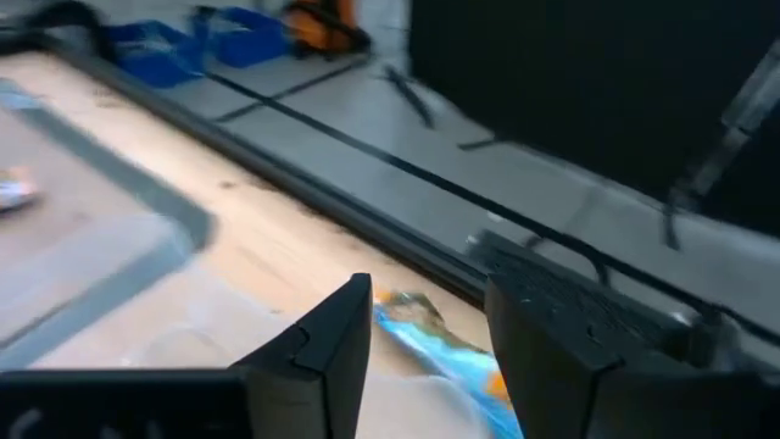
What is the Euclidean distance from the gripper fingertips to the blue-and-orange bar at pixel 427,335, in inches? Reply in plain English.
roughly 5.5 in
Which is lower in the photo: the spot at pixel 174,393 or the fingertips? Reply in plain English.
The spot at pixel 174,393 is lower in the photo.
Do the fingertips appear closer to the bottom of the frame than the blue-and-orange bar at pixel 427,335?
no
